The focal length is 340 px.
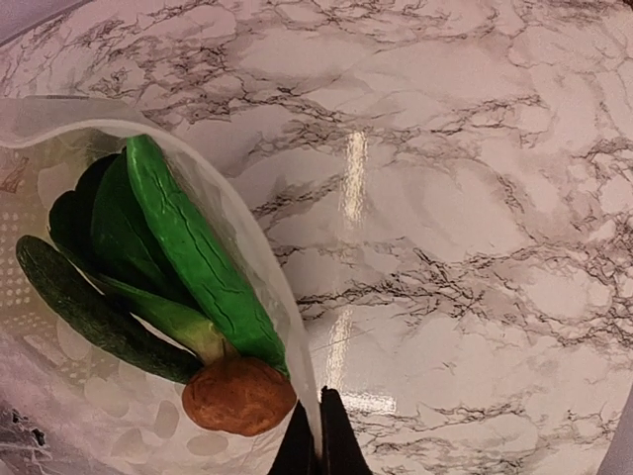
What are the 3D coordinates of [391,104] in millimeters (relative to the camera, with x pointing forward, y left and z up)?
(292, -76, 119)

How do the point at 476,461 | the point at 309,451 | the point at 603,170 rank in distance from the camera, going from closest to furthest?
the point at 309,451, the point at 603,170, the point at 476,461

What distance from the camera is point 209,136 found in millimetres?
325

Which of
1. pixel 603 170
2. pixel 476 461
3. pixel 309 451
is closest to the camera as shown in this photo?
pixel 309 451

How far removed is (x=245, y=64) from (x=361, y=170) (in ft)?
0.533

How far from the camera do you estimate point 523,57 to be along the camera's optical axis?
0.264 m

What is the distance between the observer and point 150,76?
33.9cm

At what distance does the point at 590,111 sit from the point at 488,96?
0.406 ft

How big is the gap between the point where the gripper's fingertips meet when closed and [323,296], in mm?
213

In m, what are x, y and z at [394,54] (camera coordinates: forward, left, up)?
(0.289, -0.082, 0.172)

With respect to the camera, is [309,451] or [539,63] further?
[539,63]

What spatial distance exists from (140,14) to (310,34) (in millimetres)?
238

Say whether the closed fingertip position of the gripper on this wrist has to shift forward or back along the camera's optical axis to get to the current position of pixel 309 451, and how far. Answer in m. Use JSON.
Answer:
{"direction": "back", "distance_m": 0.028}

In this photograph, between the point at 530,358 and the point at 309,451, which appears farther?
the point at 530,358

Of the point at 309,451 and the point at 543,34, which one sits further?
the point at 543,34

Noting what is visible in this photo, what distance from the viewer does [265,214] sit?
1.035 feet

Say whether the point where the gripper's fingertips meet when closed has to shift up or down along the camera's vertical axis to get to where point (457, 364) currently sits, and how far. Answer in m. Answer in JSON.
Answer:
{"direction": "down", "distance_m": 0.070}

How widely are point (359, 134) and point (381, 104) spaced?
0.116ft

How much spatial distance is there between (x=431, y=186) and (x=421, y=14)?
18.0 centimetres

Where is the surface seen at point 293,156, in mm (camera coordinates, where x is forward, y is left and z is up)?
(309, 14, 72)

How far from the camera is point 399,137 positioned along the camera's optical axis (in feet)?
0.956

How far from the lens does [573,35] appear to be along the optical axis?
0.249 meters

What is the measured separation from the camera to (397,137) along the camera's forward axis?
0.292m

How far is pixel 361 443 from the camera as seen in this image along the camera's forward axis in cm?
30.2

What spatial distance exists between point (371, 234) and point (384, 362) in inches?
4.74

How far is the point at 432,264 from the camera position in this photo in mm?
288

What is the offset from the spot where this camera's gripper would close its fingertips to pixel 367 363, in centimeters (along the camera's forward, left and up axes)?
(20.7, -5.4, -6.8)
